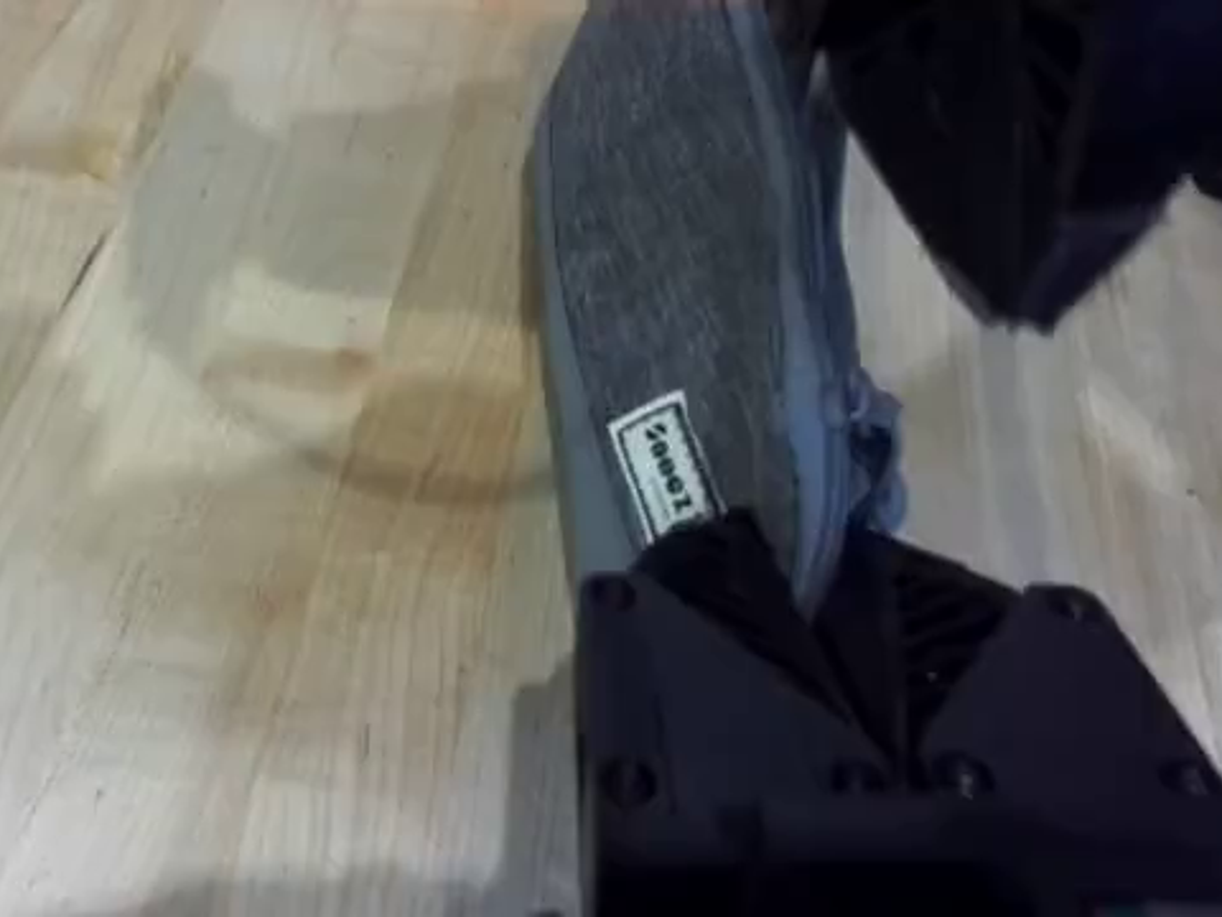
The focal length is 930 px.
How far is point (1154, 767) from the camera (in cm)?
13.0
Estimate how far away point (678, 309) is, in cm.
22.2
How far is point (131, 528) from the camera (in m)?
0.239
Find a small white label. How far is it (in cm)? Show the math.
Location: (658, 447)
Opposite edges: (624, 479), (702, 453)
Apparent size = √((702 - 624)² + (479 - 453)²) = 82 px
True size ≈ 2.0 cm
Depth = focal length × true size / apparent size = 930 × 2.0 / 82 = 22.7 cm
